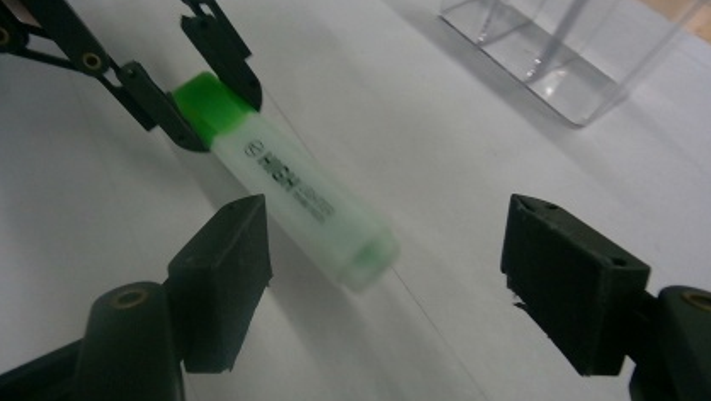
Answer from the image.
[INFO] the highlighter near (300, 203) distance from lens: 13.5 cm
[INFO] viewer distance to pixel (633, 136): 22.0 cm
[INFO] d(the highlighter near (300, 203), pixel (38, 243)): 12.3 cm
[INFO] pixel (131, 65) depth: 12.9 cm
